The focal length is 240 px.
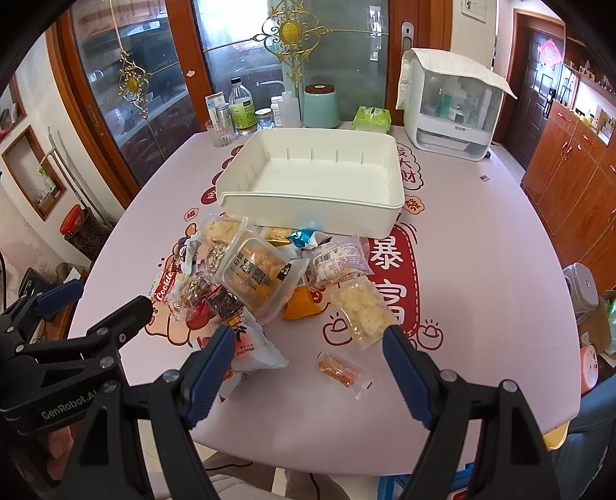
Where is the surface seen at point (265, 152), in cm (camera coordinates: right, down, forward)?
(-10.7, -27.8, 52.7)

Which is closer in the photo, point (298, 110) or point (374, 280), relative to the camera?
point (374, 280)

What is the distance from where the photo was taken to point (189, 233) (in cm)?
43.5

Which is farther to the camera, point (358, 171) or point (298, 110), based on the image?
point (298, 110)

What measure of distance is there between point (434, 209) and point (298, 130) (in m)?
0.34

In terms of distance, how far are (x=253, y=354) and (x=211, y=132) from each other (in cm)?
68.0

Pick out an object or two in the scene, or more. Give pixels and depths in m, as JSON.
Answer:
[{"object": "small orange-filled sachet", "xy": [339, 367], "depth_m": 0.280}, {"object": "white appliance", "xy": [451, 104], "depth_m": 0.419}]

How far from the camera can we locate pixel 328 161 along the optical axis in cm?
52.0

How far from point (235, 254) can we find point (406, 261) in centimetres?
26.5

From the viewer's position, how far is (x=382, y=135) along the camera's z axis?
1.429 feet

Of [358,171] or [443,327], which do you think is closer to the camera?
[443,327]

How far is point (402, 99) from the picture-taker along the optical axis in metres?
0.53

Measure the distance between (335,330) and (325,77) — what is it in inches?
29.17

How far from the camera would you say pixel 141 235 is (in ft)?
1.48

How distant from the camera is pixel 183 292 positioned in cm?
32.6

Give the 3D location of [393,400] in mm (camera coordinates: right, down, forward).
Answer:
(108, 172, 250)

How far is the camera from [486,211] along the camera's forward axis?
1.357 feet

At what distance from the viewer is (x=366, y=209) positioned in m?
0.33
